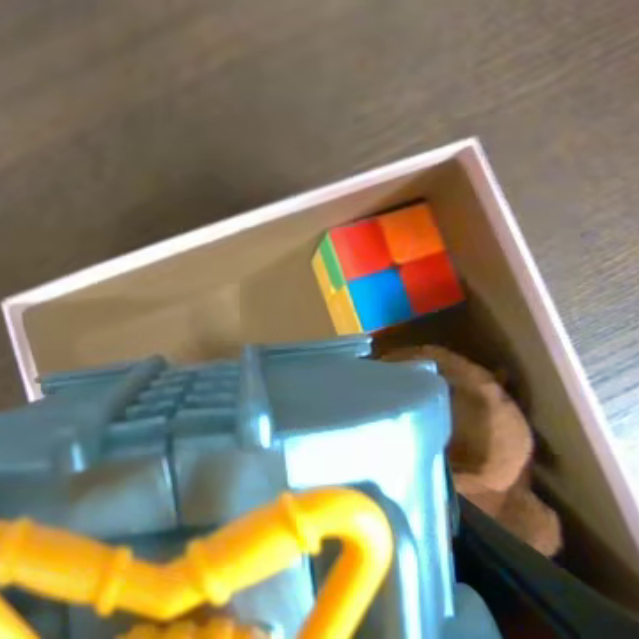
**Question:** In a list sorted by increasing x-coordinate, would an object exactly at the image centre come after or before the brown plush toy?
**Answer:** before

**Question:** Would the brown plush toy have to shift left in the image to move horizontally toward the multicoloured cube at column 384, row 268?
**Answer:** yes

